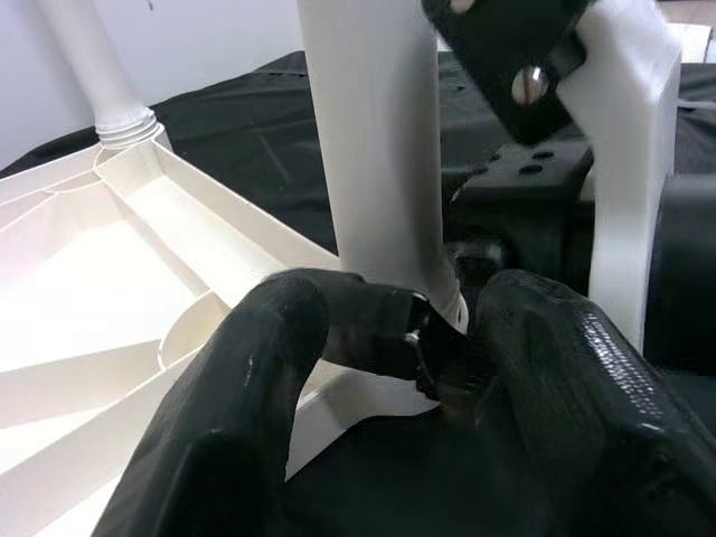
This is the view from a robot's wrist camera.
| foreground pick, the spot at [88, 454] vs the spot at [416, 433] | the spot at [88, 454] |
| the spot at [179, 207] vs the spot at [413, 124] depth delta | 18.1 cm |
| distance from camera to the spot at [368, 501] | 16.0 cm |
| depth reading for the spot at [144, 154] | 33.9 cm |
| the spot at [71, 288] depth estimate | 26.8 cm |
| the spot at [368, 501] to the spot at [144, 154] dist | 29.4 cm |
